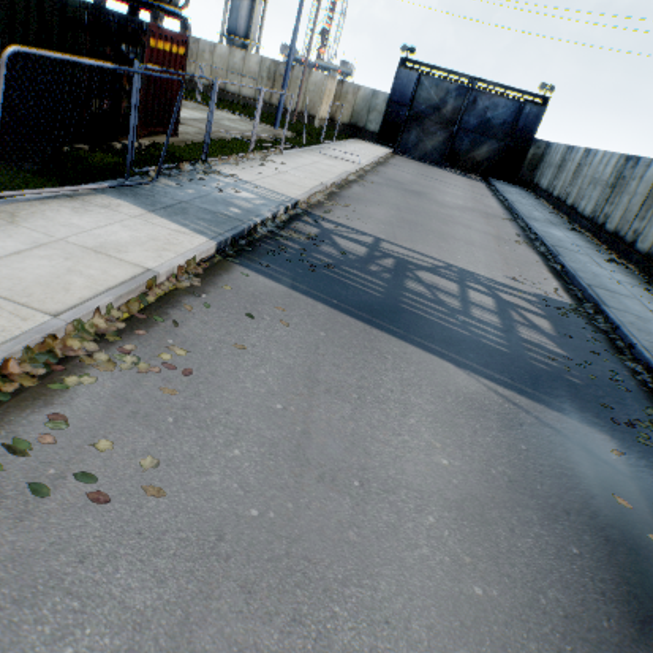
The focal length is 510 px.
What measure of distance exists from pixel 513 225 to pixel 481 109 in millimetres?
21488

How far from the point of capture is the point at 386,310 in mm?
8258

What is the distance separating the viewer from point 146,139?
15395mm

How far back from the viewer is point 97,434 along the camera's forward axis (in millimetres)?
3946

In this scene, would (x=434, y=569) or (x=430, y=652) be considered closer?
(x=430, y=652)

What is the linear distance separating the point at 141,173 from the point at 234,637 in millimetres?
10941

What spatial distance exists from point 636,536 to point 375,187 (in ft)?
57.6

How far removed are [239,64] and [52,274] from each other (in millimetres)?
36894

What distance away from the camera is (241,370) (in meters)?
5.40

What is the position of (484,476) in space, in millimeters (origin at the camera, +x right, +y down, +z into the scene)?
(1514, 1453, 4871)

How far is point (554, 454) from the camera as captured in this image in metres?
5.60

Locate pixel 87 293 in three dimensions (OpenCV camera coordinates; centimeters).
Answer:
(-269, -37, 561)

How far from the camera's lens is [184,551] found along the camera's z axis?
320cm

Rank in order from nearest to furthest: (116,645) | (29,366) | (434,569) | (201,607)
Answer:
(116,645), (201,607), (434,569), (29,366)

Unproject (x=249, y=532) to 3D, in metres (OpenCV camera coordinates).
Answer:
(-0.55, 1.46, 3.49)

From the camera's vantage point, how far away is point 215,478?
3869 mm

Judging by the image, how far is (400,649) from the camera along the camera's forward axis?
3.01 metres

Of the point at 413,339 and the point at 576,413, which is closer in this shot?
the point at 576,413

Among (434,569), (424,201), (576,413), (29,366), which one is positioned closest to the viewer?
(434,569)

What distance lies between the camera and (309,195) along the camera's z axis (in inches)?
573

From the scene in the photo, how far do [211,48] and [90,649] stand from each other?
41983mm

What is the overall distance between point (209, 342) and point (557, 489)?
13.0 ft
